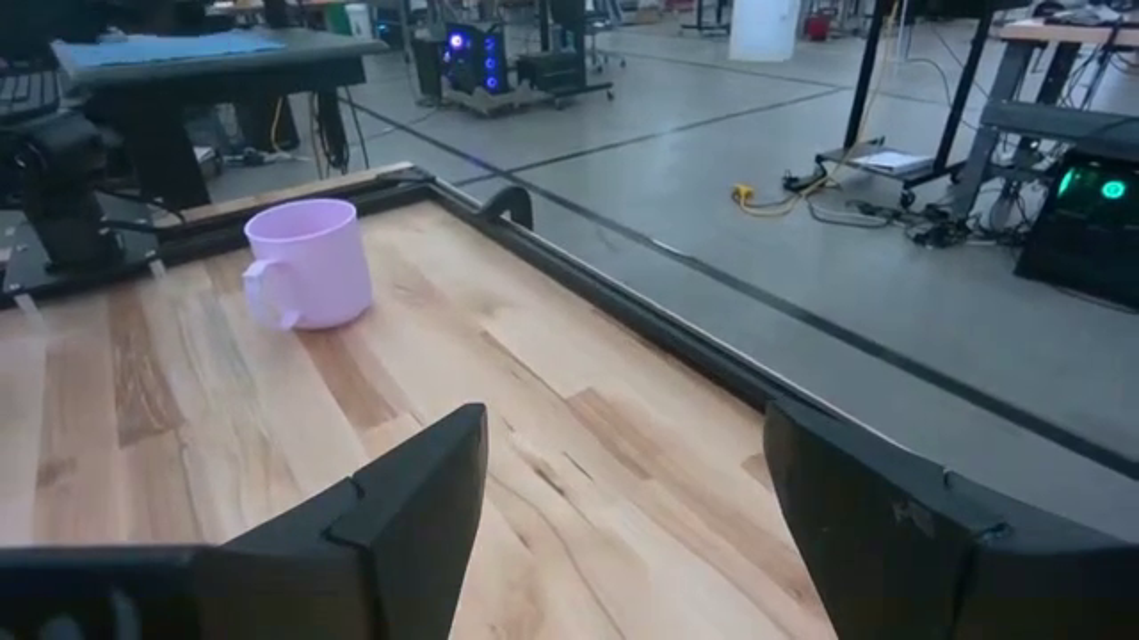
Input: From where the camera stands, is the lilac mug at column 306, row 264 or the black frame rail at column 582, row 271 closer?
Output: The lilac mug
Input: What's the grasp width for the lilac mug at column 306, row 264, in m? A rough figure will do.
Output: Around 0.10 m
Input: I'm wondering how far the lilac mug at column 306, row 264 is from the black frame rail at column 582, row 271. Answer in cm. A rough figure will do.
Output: Around 24 cm
